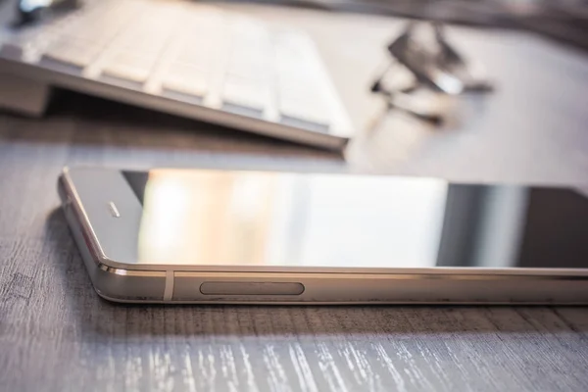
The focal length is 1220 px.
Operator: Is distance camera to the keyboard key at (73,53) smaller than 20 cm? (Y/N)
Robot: N
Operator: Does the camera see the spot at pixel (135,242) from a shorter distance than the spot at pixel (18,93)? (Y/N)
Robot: Y
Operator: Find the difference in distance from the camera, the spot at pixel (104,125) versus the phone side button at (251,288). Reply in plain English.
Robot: Roughly 10.2 cm.
